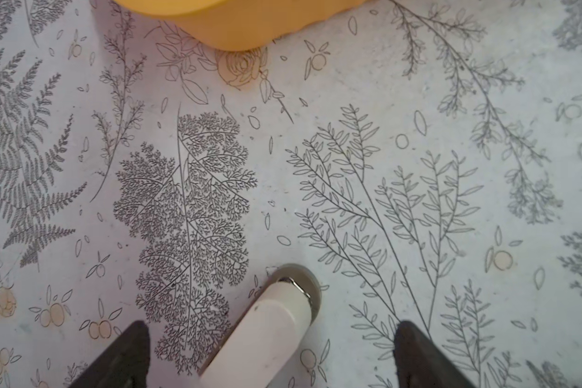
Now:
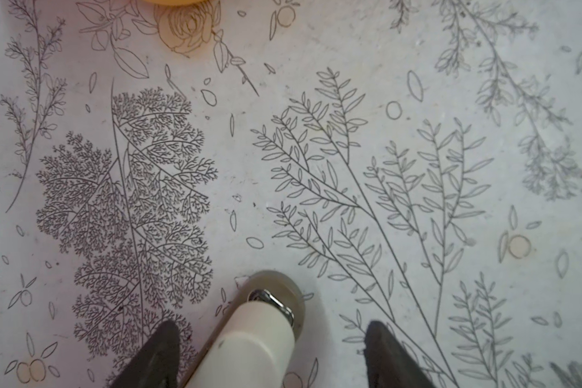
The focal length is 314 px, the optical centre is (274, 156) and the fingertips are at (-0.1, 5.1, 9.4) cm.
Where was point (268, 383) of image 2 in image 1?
[289, 341]
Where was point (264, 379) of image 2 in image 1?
[286, 338]
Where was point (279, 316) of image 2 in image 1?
[302, 296]
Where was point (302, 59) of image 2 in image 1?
[329, 96]
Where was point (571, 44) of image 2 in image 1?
[552, 97]
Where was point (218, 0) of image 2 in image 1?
[266, 47]
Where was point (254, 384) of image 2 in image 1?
[279, 341]
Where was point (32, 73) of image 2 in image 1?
[118, 95]
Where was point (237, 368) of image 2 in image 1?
[268, 327]
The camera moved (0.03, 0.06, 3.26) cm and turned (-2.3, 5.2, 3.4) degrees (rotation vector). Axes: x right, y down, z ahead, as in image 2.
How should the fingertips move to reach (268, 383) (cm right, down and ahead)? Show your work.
In image 1: (289, 341)
Lens distortion: small
With the camera's turn undone = (289, 341) rotated by (2.3, -5.2, -3.4) degrees = (271, 324)
Shift in y = 324 − 383 = -59 px
Pixels from centre = 324 − 156 = 168 px
Depth = (focal length × move down − pixels from centre × move ahead) / shift = (314 × 0.06 − 168 × 3.26) / (-59) = (18.84 − 547.68) / (-59) = -528.84 / (-59) = 9.0 cm
Right of the camera ≈ -0.2 cm
Down from the camera ≈ 6.1 cm
Offset = (right, down, depth) − fingertips = (-0.2, 6.1, 9.0) − (-0.1, 5.1, 9.4) = (-0.1, 1.0, -0.4) cm
Between the fingers? yes
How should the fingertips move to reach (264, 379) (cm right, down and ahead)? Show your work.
In image 1: (286, 338)
Lens distortion: small
With the camera's turn undone = (286, 338) rotated by (2.3, -5.2, -3.4) degrees = (268, 321)
Shift in y = 321 − 379 = -58 px
Pixels from centre = 321 − 156 = 165 px
Depth = (focal length × move down − pixels from centre × move ahead) / shift = (314 × 0.06 − 165 × 3.26) / (-58) = (18.84 − 537.9) / (-58) = -519.06 / (-58) = 8.9 cm
Right of the camera ≈ -0.3 cm
Down from the camera ≈ 5.9 cm
Offset = (right, down, depth) − fingertips = (-0.3, 5.9, 8.9) − (-0.1, 5.1, 9.4) = (-0.2, 0.8, -0.5) cm
Between the fingers? yes
